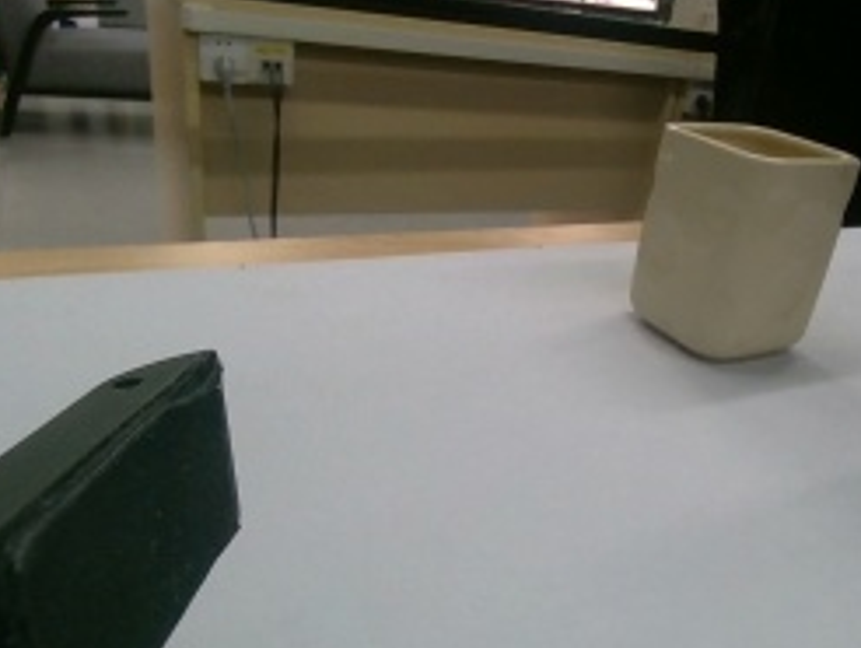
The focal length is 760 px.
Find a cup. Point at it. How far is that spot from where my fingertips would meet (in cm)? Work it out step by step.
Where the fingertips would meet: at (593, 418), depth ≈ 11.4 cm
Cup: at (740, 239), depth ≈ 36.2 cm
Ahead = object depth − fingertip depth = 36.2 − 11.4 = 24.8 cm
Right of the fingertips ≈ 9.1 cm
Down from the fingertips ≈ -6.9 cm
Total distance = √(ahead² + right² + down²) = √(24.8² + 9.1² + (-6.9)²) = 27.3 cm
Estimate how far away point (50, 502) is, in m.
0.061
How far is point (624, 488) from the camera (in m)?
0.286
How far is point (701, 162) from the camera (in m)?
0.369
